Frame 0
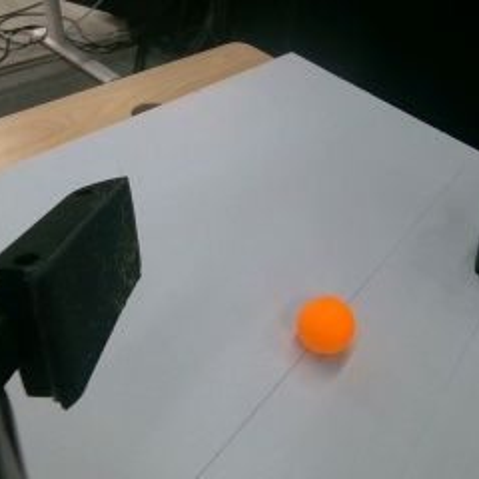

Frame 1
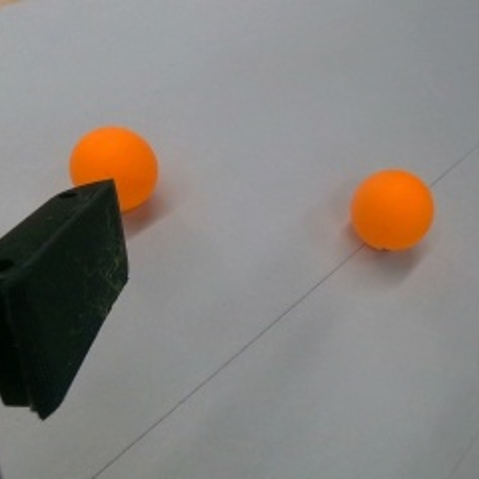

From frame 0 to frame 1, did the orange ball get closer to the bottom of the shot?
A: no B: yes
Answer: A
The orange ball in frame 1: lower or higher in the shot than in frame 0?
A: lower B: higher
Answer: B
